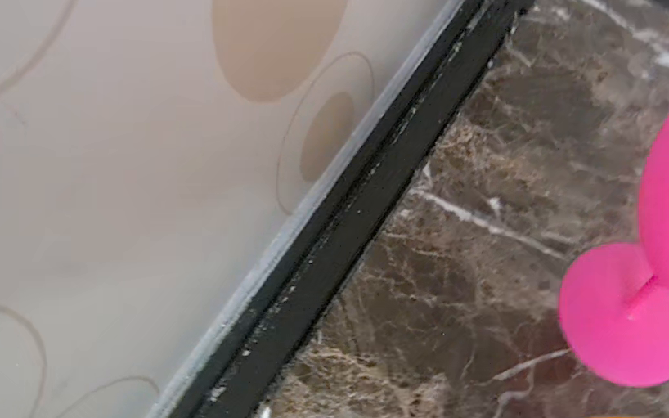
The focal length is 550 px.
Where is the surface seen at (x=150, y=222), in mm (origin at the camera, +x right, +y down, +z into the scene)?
(-78, 8, 253)

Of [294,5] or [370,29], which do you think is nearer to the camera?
[294,5]

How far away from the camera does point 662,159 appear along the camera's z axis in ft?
0.522

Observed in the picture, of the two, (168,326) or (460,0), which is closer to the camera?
(168,326)

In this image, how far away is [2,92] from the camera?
0.175 metres

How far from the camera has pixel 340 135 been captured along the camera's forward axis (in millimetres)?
375

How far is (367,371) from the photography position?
10.88 inches

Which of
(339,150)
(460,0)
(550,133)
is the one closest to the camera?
(550,133)

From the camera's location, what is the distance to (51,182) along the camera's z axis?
20.1 centimetres

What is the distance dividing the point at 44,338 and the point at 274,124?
14.1cm

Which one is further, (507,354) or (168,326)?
(168,326)

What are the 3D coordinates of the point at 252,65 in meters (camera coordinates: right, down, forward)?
(-0.035, -0.059, 0.265)

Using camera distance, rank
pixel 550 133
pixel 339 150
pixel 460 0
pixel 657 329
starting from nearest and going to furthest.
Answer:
pixel 657 329
pixel 550 133
pixel 339 150
pixel 460 0

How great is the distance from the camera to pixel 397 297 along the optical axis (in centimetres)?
29.2

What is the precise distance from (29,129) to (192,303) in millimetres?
143

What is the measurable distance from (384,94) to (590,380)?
0.228 meters

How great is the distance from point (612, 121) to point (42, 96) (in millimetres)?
293

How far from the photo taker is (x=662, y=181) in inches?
6.24

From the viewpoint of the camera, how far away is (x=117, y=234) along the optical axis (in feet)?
0.782

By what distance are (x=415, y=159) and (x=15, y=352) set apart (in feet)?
0.754

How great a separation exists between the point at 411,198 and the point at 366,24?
100 mm

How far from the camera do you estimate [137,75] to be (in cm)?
21.3

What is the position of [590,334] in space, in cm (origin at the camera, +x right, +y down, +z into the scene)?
(13.5, 6.1, 26.8)
